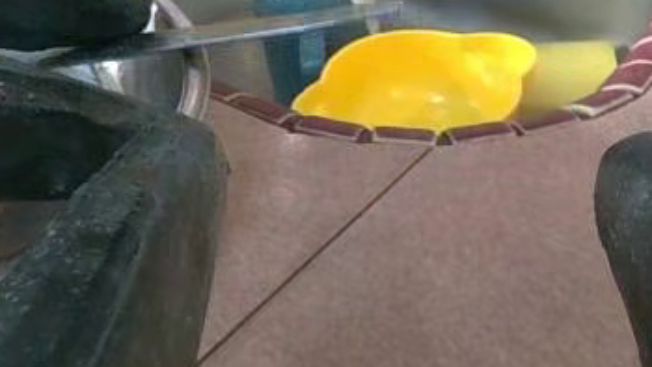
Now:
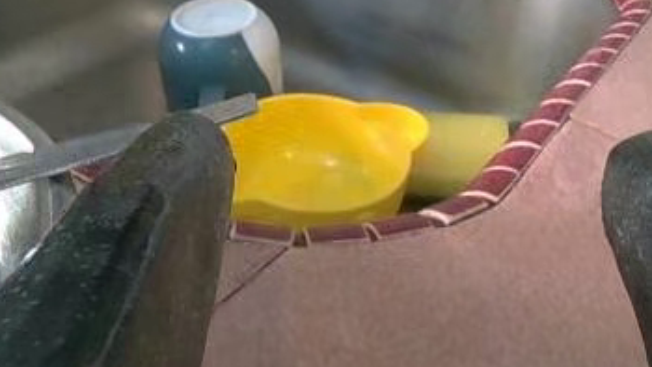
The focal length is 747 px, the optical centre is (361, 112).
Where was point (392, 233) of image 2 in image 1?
[537, 128]
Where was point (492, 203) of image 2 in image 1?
[637, 95]
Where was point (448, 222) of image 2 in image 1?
[593, 114]
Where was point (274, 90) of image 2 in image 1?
[372, 29]
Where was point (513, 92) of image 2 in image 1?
[620, 13]
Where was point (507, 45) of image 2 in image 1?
out of view
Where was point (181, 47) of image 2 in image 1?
out of view
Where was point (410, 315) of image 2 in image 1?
[571, 202]
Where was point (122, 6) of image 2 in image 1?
out of view
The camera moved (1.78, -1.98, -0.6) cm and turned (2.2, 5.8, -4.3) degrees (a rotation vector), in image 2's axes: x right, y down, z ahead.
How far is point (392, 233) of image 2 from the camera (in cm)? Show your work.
Match in image 1: (537, 128)
Lens distortion: small
With the camera's turn undone = (537, 128) rotated by (-2.2, -5.8, 4.3) degrees = (456, 166)
Disparity in y = 166 - 233 = -67 px
Pixels from centre = 166 - 112 = 54 px
Depth = (focal length · move down - pixels from centre · move ahead) / disparity = (747 · (-1.98) - 54 · (-0.6)) / (-67) = (-1479.06 - (-32.4)) / (-67) = -1446.66 / (-67) = 21.6 cm
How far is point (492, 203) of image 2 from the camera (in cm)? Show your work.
Match in image 1: (637, 95)
Lens distortion: small
With the camera's turn undone = (637, 95) rotated by (-2.2, -5.8, 4.3) degrees = (553, 141)
Disparity in y = 141 - 203 = -62 px
Pixels from centre = 141 - 112 = 29 px
Depth = (focal length · move down - pixels from centre · move ahead) / disparity = (747 · (-1.98) - 29 · (-0.6)) / (-62) = (-1479.06 - (-17.4)) / (-62) = -1461.66 / (-62) = 23.6 cm
